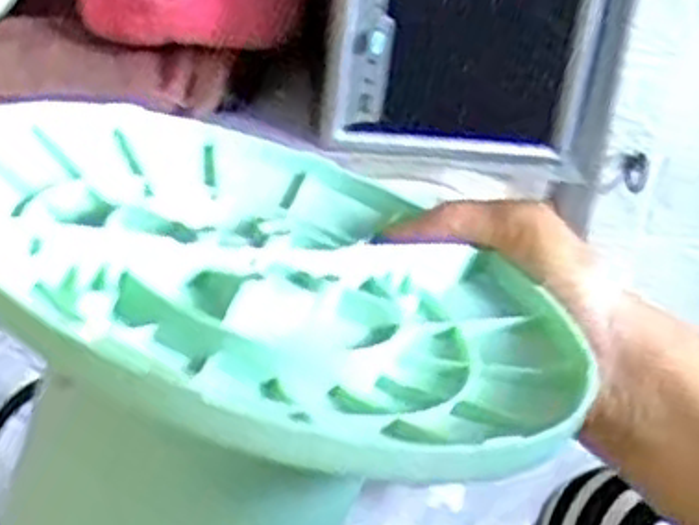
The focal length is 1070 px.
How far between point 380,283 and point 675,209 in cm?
58.4

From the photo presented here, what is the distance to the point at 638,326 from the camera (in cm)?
41.5

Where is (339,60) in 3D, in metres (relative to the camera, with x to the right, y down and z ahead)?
(-0.007, -0.146, 0.761)

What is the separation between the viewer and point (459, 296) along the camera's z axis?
0.416 metres

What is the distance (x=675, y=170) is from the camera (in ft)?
2.916

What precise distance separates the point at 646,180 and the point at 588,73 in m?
0.114

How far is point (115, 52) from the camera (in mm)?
819

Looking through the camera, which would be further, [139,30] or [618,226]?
[618,226]

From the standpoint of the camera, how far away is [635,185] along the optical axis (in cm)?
88.8

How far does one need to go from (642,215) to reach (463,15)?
22.8cm

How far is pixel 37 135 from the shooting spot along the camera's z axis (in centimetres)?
39.1

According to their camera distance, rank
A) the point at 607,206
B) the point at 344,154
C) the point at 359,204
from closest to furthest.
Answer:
the point at 359,204 < the point at 344,154 < the point at 607,206

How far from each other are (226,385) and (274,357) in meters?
0.016

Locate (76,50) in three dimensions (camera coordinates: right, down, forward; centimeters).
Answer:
(-21.0, -16.3, 80.5)

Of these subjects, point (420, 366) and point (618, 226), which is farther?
point (618, 226)

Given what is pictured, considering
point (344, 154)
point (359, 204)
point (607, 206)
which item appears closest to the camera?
point (359, 204)

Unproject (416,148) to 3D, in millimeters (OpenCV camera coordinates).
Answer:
(50, -84, 790)

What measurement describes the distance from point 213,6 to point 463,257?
0.436 meters

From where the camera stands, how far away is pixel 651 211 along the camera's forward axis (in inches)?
35.89

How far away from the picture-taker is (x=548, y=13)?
778 millimetres

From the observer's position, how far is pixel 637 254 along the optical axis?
3.065 ft

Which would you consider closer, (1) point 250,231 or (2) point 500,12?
(1) point 250,231

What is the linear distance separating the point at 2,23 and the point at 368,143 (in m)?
0.318
